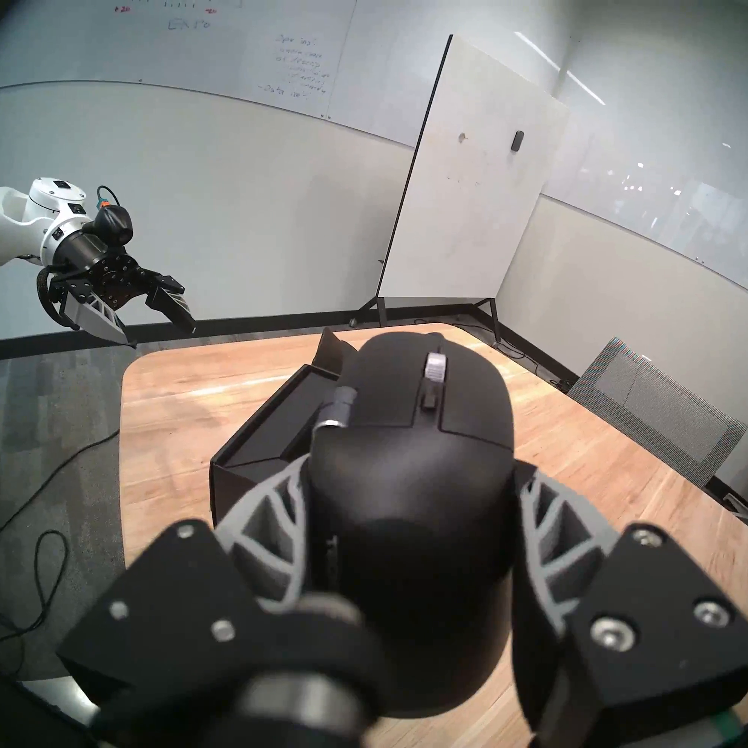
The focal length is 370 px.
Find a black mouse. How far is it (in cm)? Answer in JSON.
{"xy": [408, 481], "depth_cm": 9.3}
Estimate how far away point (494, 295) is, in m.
3.065
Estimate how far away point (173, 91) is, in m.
1.239
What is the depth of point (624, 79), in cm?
214.1
